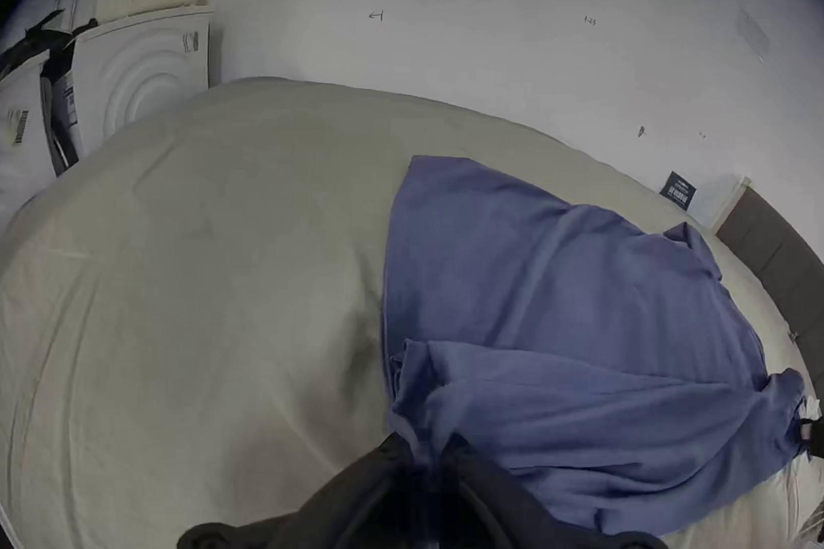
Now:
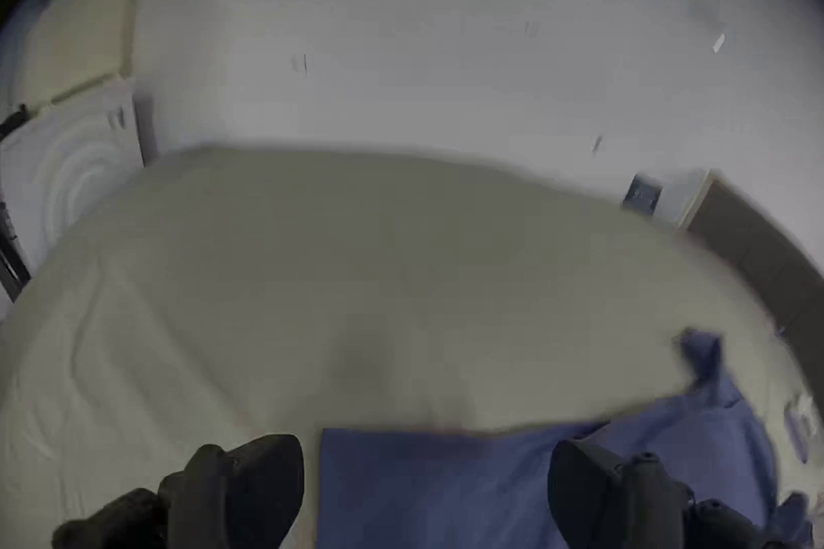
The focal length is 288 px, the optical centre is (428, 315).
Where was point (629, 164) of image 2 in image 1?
[666, 159]
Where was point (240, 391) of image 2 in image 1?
[331, 185]
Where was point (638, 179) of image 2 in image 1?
[673, 177]
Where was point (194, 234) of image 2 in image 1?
[280, 115]
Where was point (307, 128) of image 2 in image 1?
[374, 76]
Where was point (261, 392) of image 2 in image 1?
[351, 188]
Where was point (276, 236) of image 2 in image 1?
[360, 124]
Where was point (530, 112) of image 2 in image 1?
[579, 93]
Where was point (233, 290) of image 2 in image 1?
[325, 141]
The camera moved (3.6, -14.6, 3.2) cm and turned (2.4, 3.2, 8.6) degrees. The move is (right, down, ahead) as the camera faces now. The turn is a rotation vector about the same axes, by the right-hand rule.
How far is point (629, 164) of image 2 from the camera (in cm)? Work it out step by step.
In image 1: (666, 159)
Lens distortion: too large to triangulate
Estimated depth ≈ 78.6 cm
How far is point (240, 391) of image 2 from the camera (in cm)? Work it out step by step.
In image 1: (331, 185)
Lens distortion: too large to triangulate
Estimated depth ≈ 18.8 cm
